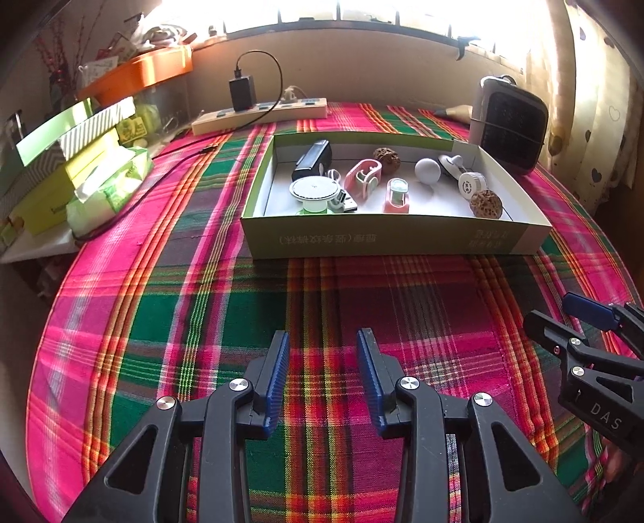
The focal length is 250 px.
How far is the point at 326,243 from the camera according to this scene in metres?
0.149

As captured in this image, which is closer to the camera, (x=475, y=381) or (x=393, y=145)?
(x=475, y=381)

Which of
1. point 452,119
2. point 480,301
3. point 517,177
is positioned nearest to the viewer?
point 480,301

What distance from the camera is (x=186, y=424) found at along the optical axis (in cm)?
6.1

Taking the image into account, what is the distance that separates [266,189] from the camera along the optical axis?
19.7cm

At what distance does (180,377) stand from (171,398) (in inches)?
2.23

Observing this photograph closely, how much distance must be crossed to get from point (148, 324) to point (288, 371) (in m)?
0.100

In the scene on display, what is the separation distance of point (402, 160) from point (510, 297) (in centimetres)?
18.2

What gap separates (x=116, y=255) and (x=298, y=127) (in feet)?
0.973

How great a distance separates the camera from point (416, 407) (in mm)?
65

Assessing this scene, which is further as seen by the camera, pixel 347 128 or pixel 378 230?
pixel 347 128

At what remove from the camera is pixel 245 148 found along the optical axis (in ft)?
0.947

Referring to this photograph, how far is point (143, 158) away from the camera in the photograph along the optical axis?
24.6 centimetres

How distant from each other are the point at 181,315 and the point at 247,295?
0.046m

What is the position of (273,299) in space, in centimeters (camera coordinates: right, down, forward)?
(-2.9, 1.5, 14.3)

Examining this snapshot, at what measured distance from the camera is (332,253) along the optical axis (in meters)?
0.157

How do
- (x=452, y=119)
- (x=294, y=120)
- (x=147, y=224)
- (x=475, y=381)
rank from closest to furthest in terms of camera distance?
(x=475, y=381), (x=147, y=224), (x=294, y=120), (x=452, y=119)

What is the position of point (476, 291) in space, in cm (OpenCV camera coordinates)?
(10.2, 1.2, 14.1)

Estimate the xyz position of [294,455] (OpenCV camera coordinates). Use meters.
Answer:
(-0.012, 0.082, 0.090)

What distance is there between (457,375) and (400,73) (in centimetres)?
62.7

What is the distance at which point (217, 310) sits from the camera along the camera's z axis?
139 millimetres

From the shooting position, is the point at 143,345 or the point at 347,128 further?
the point at 347,128

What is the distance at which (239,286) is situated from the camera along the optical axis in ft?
0.489
